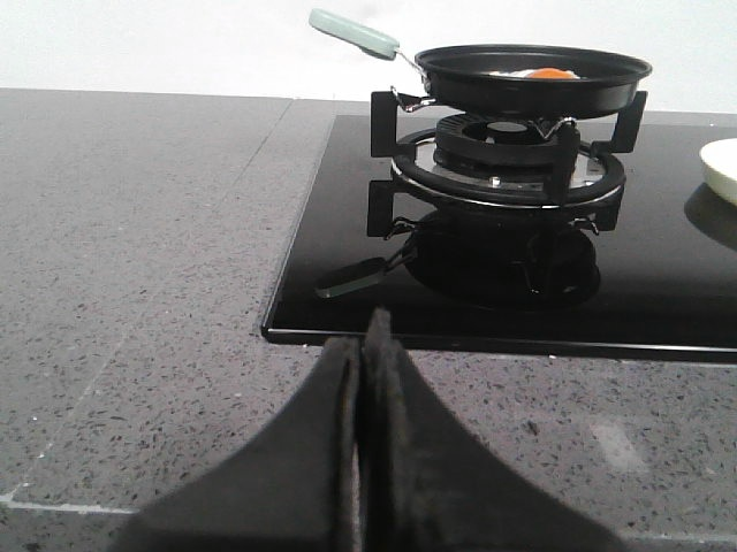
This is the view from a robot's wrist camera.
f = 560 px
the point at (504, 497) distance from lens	0.065 m
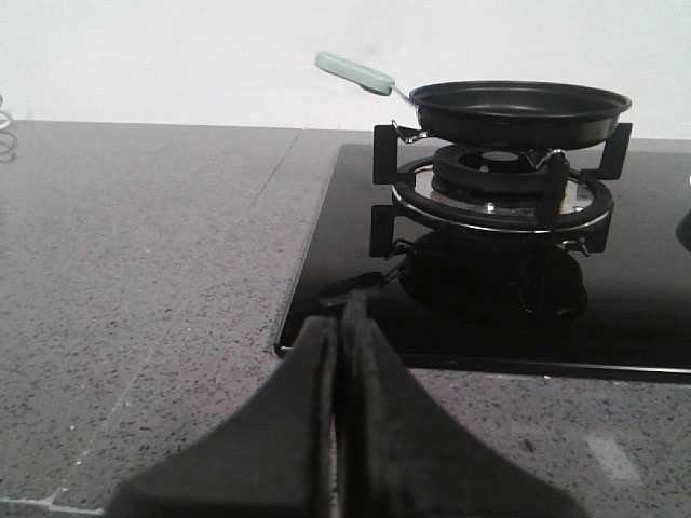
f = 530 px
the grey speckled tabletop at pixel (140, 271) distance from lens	0.334 m
